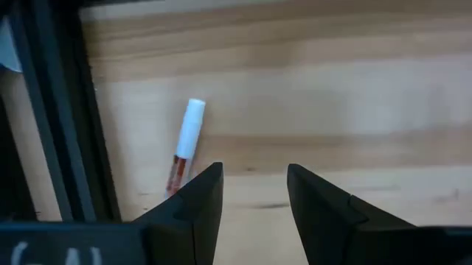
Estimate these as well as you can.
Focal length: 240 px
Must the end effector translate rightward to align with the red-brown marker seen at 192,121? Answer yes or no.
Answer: No.
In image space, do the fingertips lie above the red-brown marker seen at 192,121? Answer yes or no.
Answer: No.
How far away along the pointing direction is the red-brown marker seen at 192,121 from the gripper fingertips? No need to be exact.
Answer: 2 centimetres.
